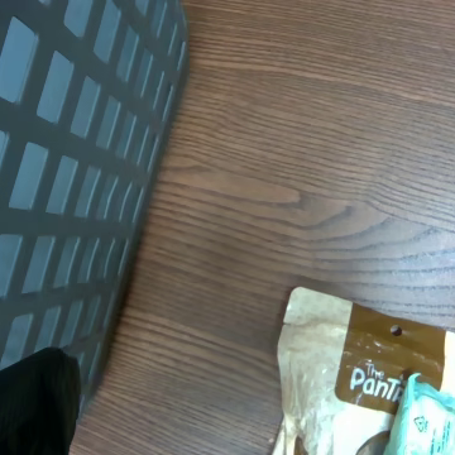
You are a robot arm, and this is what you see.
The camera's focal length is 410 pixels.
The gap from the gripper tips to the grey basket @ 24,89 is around thirteen centimetres.
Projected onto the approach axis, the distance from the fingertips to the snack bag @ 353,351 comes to fourteen centimetres.
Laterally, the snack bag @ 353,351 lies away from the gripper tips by six centimetres right.
